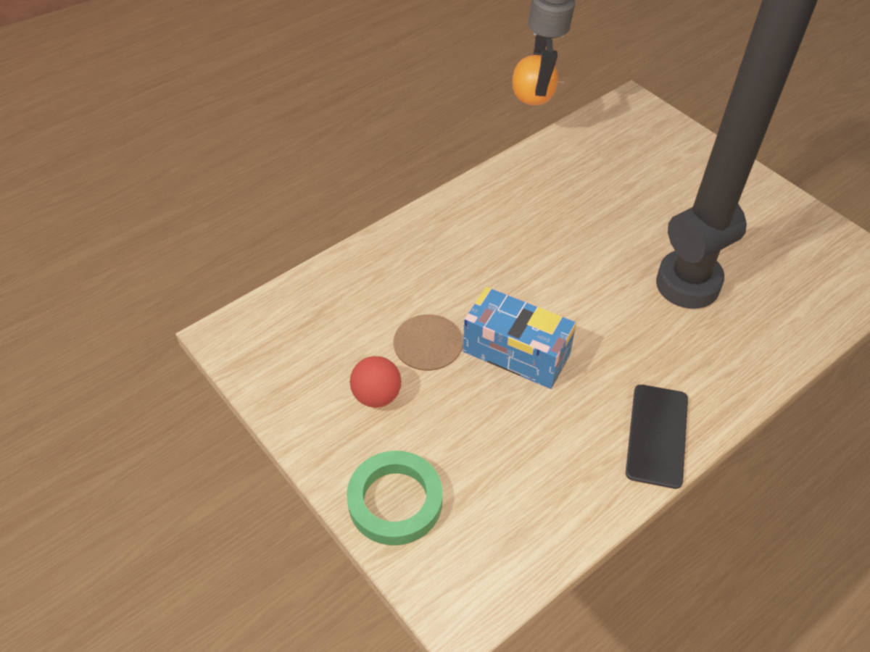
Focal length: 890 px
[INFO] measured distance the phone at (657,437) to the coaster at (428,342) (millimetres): 329
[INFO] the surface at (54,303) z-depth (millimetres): 2437
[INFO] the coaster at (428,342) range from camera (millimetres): 1219
